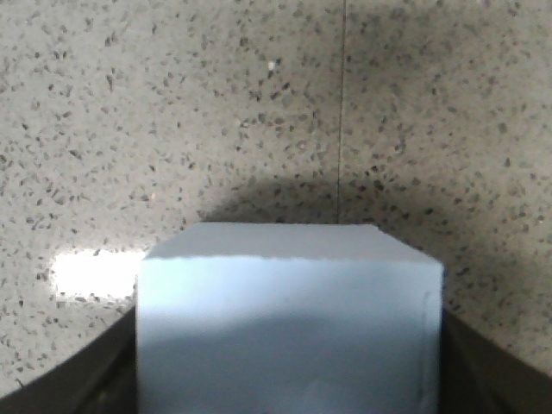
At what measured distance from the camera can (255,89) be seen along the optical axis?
0.139 metres

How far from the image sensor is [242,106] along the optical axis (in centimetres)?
13.9

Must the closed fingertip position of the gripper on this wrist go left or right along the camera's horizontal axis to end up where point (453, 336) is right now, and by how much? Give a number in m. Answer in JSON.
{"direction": "right", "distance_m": 0.032}

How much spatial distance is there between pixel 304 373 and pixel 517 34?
12.7 cm

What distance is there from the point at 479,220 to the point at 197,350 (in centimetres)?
10.4

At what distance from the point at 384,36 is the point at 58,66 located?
106 mm

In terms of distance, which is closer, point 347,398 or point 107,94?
point 347,398

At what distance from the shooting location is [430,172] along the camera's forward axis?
0.140 meters

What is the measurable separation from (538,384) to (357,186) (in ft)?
0.268

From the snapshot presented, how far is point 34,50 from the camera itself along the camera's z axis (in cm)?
13.9

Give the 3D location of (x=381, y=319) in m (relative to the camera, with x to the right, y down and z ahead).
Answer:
(0.021, 0.023, 0.081)

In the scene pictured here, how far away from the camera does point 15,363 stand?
0.143m

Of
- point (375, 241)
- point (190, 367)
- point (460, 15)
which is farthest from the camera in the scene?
point (460, 15)

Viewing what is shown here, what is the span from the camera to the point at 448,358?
0.079m

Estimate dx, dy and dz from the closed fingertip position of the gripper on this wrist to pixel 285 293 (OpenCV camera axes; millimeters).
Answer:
(-1, -14, -36)

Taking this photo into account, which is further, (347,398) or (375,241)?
(375,241)

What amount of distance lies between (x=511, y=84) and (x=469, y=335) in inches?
3.66

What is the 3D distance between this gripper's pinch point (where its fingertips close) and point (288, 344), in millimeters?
36

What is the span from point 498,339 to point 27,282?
158 millimetres

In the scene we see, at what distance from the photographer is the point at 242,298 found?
8.0 centimetres

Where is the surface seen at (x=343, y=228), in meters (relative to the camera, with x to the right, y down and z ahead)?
(0.020, 0.009, 0.122)

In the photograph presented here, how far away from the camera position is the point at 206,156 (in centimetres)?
14.0

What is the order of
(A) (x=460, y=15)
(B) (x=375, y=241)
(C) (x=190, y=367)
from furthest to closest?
(A) (x=460, y=15) → (B) (x=375, y=241) → (C) (x=190, y=367)

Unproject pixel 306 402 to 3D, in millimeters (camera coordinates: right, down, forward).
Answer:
(6, 39, 81)

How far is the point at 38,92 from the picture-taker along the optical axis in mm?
139

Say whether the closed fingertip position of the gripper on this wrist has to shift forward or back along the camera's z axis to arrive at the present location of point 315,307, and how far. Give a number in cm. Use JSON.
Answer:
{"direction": "back", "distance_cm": 3.6}
